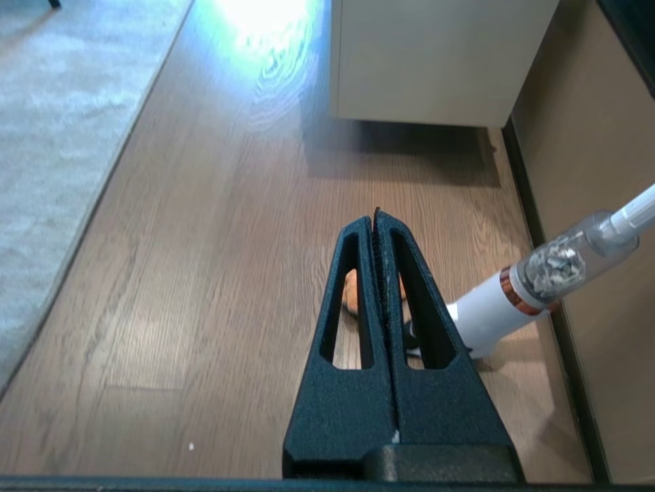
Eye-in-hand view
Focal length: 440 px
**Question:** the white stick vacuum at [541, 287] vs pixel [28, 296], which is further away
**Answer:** pixel [28, 296]

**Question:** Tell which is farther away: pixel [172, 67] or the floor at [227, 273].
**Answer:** pixel [172, 67]

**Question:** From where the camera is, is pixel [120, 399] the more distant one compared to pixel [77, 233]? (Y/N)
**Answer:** N

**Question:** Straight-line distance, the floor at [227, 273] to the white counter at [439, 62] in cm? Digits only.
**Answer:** 57.5

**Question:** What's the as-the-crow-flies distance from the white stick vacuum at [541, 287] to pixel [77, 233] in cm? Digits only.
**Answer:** 84.7

